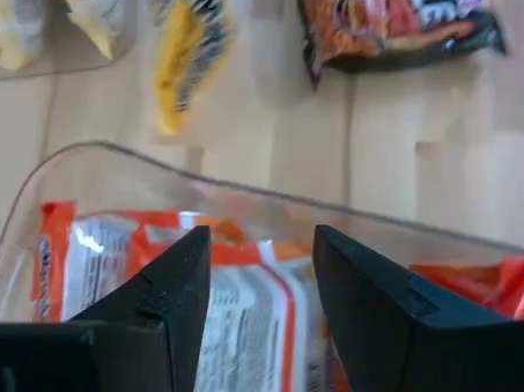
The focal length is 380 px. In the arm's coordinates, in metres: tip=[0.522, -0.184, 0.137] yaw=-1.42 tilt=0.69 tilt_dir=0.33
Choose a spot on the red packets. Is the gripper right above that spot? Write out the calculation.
Red packets: pixel (249, 288)
Spot straight below the gripper: (278, 270)
Gap right in the picture ≈ -0.012 m
Gap up in the picture ≈ -0.009 m
Picture right, in the arm's axes = (cos(yaw), sin(yaw)) = (cos(-1.42), sin(-1.42)) = (0.150, -0.989)
Picture up, in the arm's axes = (-sin(yaw), cos(yaw)) = (0.989, 0.150)
Move = gap right × picture right + gap up × picture up = -0.012 × (0.150, -0.989) + (-0.009) × (0.989, 0.150) = (-0.011, 0.011) m
New position = tip + move = (0.522, -0.184) + (-0.011, 0.011) = (0.511, -0.173) m
Length of the move = √((-0.011)² + 0.011²) = 0.016 m
Lined up (within 0.02 m)? 0.016 < 0.02, so yes
